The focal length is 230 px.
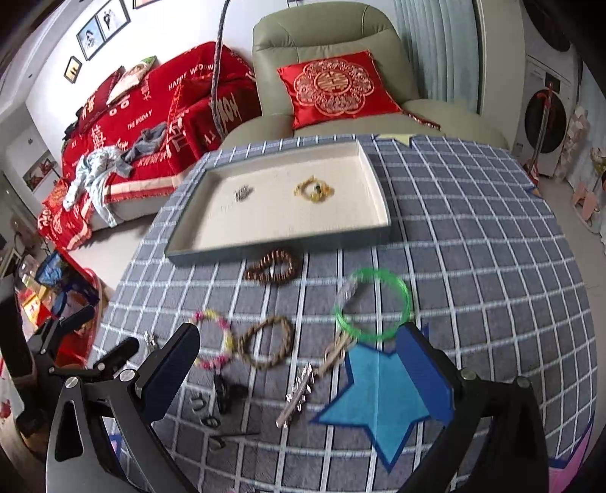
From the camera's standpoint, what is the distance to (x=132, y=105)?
114.0cm

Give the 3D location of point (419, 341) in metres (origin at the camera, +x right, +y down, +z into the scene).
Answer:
(0.052, 0.035, 0.084)

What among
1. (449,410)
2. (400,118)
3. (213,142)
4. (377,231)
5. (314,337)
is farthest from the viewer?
(213,142)

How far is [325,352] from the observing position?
0.660 ft

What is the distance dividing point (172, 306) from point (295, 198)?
0.229 meters

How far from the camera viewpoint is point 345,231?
23.6 centimetres

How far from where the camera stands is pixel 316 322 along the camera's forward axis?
0.724ft

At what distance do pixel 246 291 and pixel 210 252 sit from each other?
0.220 feet

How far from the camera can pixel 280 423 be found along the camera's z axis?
0.167 meters

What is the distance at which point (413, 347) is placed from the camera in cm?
8.6

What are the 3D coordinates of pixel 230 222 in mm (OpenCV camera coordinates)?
(-98, -55, 334)

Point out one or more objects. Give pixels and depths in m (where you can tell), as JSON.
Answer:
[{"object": "silver clip", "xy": [299, 394], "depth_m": 0.180}, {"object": "shallow cream-lined tray", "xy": [281, 242], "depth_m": 0.252}, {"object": "brown bead bracelet", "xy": [273, 264]}, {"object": "tan braided bracelet", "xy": [267, 343]}, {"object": "pink-yellow bracelet", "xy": [214, 339]}, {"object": "green bangle", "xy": [373, 305]}]

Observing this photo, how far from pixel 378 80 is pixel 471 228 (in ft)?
2.688

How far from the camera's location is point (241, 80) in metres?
1.079

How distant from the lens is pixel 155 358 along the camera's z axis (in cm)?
7.3

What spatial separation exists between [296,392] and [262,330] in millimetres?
73

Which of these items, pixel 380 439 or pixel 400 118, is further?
pixel 400 118

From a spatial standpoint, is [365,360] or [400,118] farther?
[400,118]
